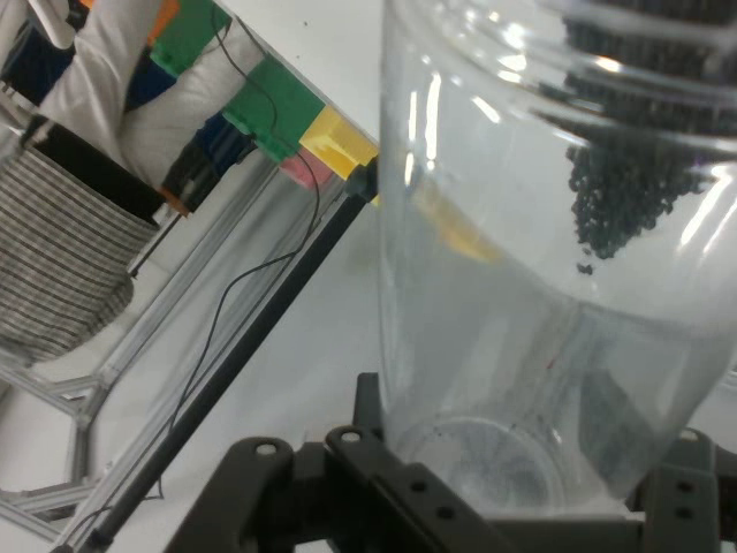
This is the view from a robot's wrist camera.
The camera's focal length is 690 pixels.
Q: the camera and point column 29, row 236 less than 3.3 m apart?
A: yes
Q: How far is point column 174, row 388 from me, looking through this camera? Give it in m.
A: 2.14
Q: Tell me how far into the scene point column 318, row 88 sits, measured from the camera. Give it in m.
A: 0.67
